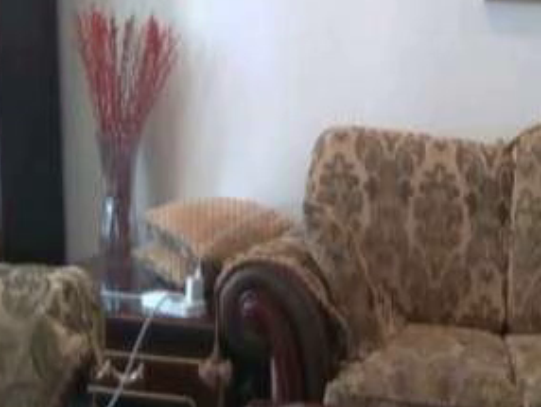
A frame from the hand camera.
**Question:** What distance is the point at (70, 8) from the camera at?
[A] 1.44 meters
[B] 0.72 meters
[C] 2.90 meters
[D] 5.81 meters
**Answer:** [C]

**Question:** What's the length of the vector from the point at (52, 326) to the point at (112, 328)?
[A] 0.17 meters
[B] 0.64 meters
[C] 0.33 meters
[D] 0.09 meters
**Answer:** [B]

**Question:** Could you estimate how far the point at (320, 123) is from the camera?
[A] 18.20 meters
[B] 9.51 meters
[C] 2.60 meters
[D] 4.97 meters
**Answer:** [C]

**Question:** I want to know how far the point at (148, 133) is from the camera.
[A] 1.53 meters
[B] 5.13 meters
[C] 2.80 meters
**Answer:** [C]

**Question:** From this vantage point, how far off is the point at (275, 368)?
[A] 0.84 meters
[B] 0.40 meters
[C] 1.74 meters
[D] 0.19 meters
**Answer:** [C]

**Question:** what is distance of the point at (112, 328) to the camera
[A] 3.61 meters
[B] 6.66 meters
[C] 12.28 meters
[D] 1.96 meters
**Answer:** [D]

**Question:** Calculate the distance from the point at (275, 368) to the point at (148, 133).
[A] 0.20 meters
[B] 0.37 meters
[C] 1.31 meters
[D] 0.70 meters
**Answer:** [C]

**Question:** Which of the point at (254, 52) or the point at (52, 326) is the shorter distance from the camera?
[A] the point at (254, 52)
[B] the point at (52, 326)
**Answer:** [B]

